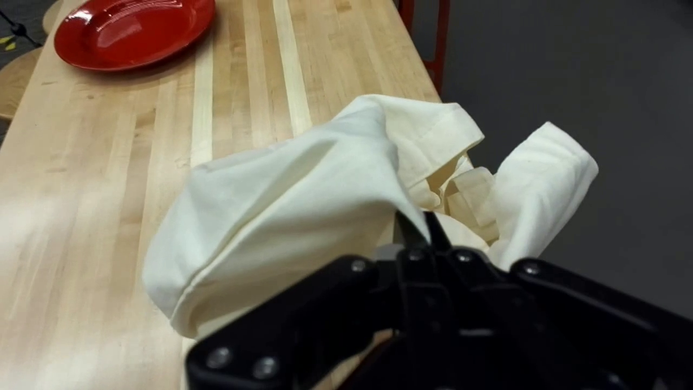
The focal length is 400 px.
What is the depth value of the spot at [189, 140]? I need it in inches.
about 20.9 in
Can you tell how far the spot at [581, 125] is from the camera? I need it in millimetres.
about 1674 mm
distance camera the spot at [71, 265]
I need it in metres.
about 0.430 m
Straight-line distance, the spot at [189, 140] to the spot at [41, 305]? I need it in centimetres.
about 24.6 cm
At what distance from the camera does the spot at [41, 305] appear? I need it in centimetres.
about 40.5 cm
